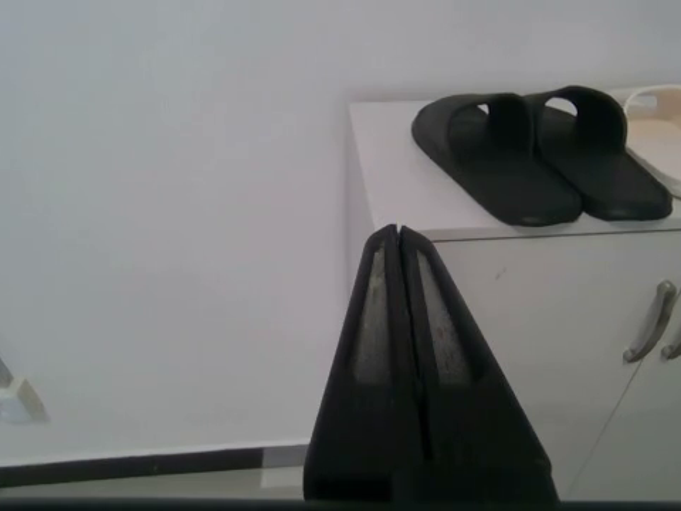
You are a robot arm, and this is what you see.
**The spot at pixel <202, 391> farther than the spot at pixel <138, 253> by?
1: 169 mm
2: 312 mm**
1

**Checking: how far is the spot at pixel <307, 29> from my camera right now?
1: 104 mm
2: 180 mm
3: 532 mm
4: 309 mm**
3

**The spot at pixel <4, 100> or the spot at pixel <633, 294>: which one is nearer the camera?
1: the spot at pixel <4, 100>
2: the spot at pixel <633, 294>**
2

**Report the point-to-point distance between the spot at pixel <19, 134> and the spot at pixel <633, 294>.
1: 2455 mm
2: 370 mm
3: 1307 mm
4: 695 mm**
4

**Taking 700 mm as the threshold, is the spot at pixel <467, 80> beyond it from the camera?
1: Yes
2: No**
2

**What's the depth to the spot at pixel <19, 134>?
1: 1955 mm
2: 571 mm
3: 1057 mm**
2

**What's the length of the vector from the spot at pixel <467, 80> to the spot at pixel <202, 391>?
1: 678 mm
2: 354 mm**
1

**How far apart, point to point, are the spot at pixel <4, 100> and the spot at pixel <307, 29>?
1: 776 mm
2: 362 mm
3: 1663 mm
4: 3562 mm**
2

